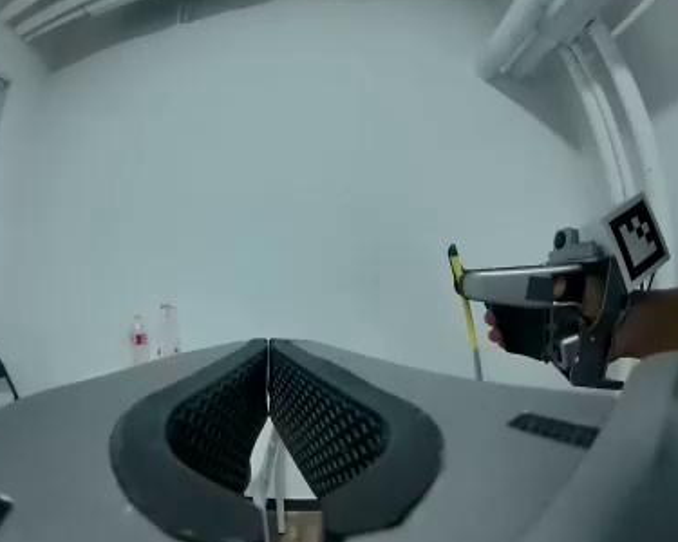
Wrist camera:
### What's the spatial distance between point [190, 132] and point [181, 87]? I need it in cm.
30.8 cm.

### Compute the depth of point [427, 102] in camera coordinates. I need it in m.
1.177 m.

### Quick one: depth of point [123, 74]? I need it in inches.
39.1 in.

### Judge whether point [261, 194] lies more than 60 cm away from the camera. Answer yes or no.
Yes.

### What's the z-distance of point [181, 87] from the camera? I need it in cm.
104.3 cm.

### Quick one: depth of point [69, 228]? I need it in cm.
99.4 cm.

